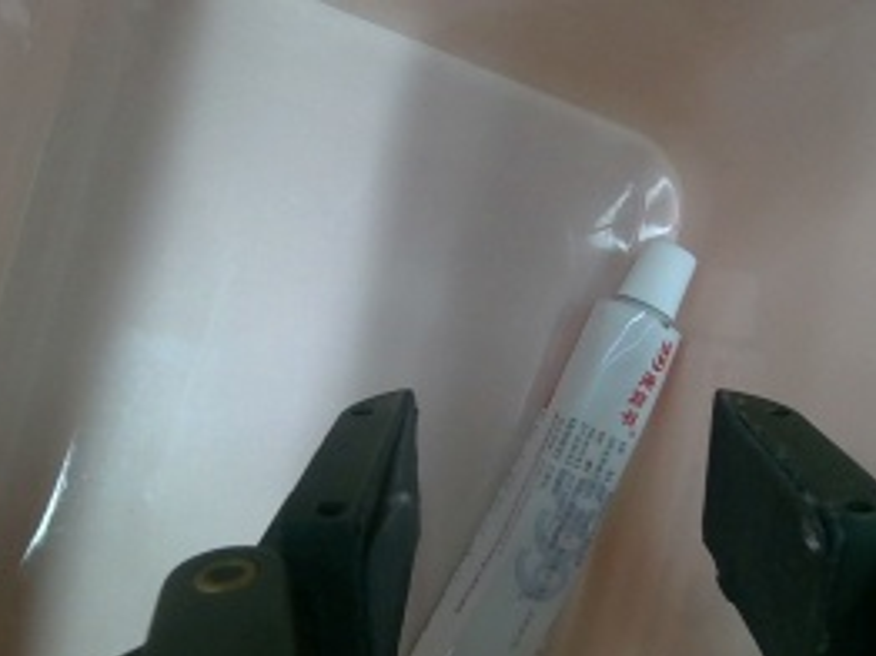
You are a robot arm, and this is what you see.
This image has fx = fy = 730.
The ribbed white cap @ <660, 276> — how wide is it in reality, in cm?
1.3 cm
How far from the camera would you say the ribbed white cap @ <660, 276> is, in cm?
17.6 cm
